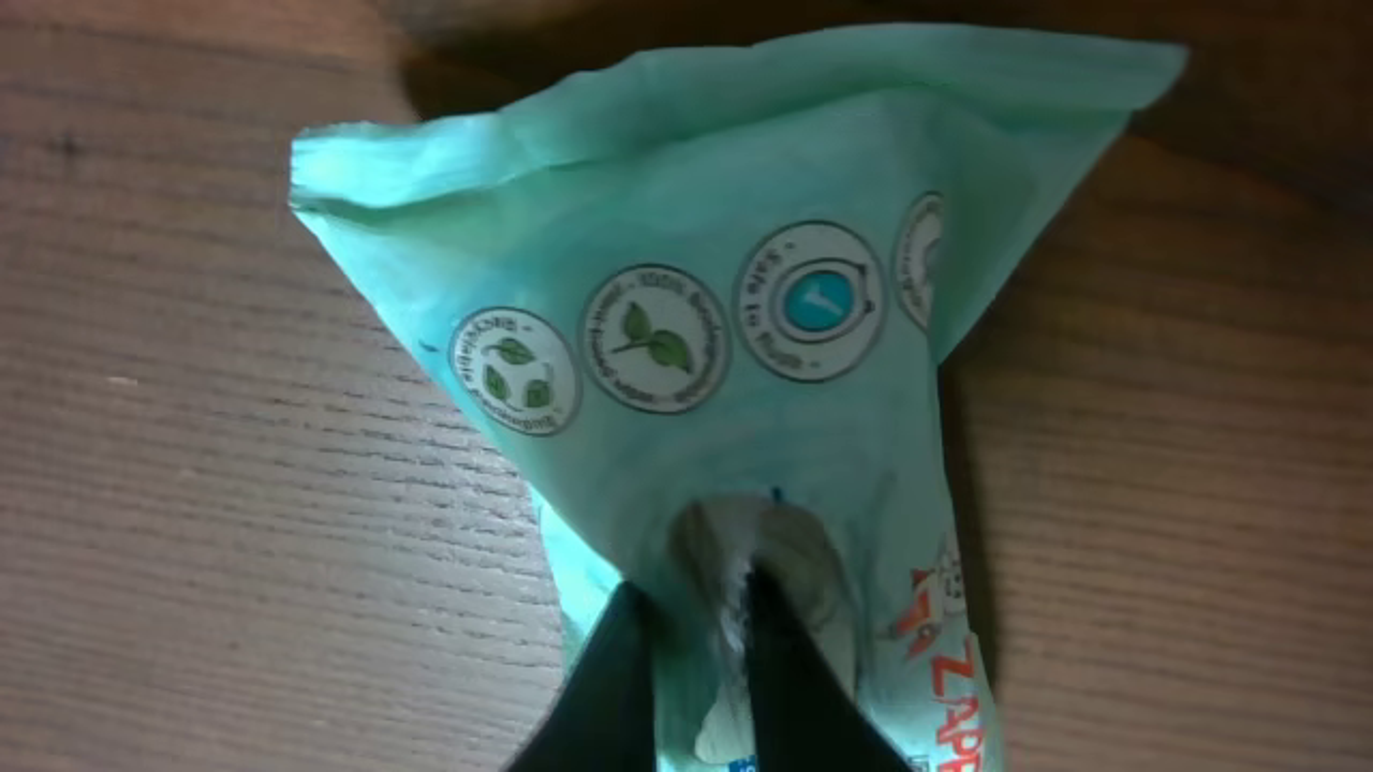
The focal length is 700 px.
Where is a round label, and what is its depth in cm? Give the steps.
Position in the image: (655, 342)
Edges: (582, 339), (726, 339)
Size in the image = 726 - 582 = 144 px
Actual size ~ 1.6 cm
Distance = focal length * actual size / size in the image = 700 * 1.6 / 144 = 7.8 cm
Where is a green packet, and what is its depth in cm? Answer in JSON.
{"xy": [683, 256], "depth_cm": 7.5}
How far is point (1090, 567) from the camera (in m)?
0.110
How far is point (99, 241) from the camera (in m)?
0.100
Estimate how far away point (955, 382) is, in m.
0.099
